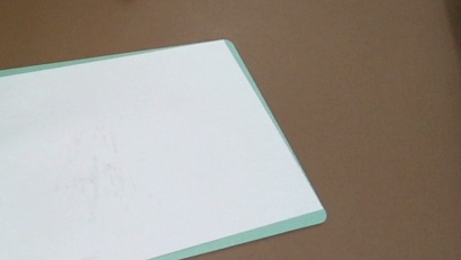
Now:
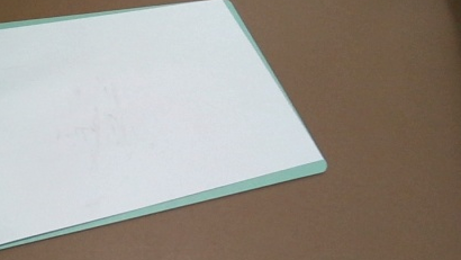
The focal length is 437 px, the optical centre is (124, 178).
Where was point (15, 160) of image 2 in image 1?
[13, 213]
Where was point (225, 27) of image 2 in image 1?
[226, 70]
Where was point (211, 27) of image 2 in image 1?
[212, 70]
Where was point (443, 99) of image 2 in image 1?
[449, 142]
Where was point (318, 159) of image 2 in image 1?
[318, 208]
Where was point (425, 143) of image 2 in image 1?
[429, 190]
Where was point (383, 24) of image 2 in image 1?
[388, 62]
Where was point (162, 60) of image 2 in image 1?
[162, 106]
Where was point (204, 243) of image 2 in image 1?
out of view
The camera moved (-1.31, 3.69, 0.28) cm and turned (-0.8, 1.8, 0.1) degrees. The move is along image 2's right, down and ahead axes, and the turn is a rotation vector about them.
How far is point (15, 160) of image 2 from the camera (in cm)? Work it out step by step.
Same point in image 1: (13, 213)
Lens distortion: small
With the camera's turn undone = (13, 213) rotated by (0.8, -1.8, -0.1) degrees = (-2, 207)
Shift in y = 207 - 160 = 47 px
Pixels from centre = 207 - 178 = 29 px
Depth = (focal length * move down - pixels from centre * move ahead) / shift = (437 * 3.69 - 29 * 0.28) / 47 = (1612.53 - 8.12) / 47 = 1604.41 / 47 = 34.1 cm
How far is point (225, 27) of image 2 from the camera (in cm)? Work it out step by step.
Same point in image 1: (226, 70)
Lens distortion: small
With the camera's turn undone = (226, 70) rotated by (0.8, -1.8, -0.1) degrees = (212, 64)
Shift in y = 64 - 27 = 37 px
Pixels from centre = 64 - 178 = -114 px
Depth = (focal length * move down - pixels from centre * move ahead) / shift = (437 * 3.69 - (-114) * 0.28) / 37 = (1612.53 - (-31.92)) / 37 = 1644.45 / 37 = 44.4 cm
